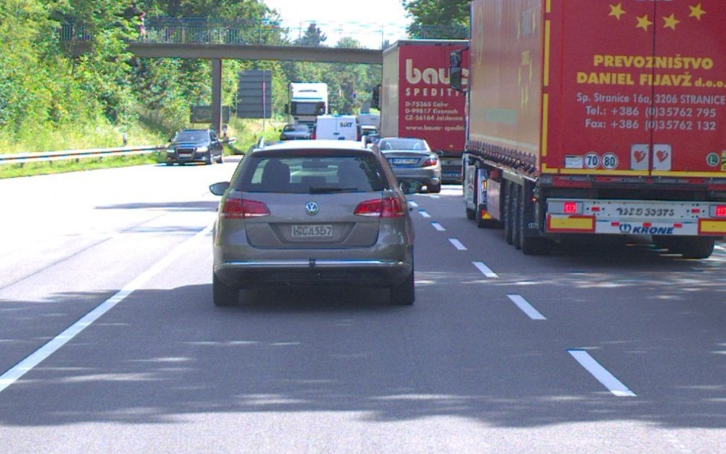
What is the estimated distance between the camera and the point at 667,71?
28289 millimetres

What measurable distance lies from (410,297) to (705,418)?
9684 mm

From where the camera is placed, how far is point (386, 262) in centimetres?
2074

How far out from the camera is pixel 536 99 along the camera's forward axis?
3312 centimetres

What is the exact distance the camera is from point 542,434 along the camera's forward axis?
13023 millimetres

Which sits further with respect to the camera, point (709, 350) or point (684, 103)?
point (684, 103)

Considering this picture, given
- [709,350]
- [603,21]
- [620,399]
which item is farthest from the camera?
[603,21]

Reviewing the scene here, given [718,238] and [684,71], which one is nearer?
[684,71]

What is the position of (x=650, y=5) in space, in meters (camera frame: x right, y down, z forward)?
(3.24, -2.47, 28.24)

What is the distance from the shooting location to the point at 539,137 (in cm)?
3228

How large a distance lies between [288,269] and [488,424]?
7460 millimetres

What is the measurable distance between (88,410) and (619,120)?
49.1 feet

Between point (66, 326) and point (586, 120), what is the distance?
9.74 meters

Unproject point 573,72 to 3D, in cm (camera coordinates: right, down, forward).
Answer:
(237, -173, 2824)

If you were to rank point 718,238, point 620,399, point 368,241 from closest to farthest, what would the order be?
point 620,399 → point 368,241 → point 718,238

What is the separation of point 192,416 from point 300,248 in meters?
7.13

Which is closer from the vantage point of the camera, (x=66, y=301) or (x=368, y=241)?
(x=368, y=241)

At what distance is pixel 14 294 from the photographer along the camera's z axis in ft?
78.3

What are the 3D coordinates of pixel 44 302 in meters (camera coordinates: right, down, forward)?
(-2.88, 0.68, 22.77)

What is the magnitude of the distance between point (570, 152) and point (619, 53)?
123 centimetres

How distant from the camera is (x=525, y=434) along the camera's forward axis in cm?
1301

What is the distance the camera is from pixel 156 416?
13.7m

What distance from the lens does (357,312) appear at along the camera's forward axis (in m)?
21.4
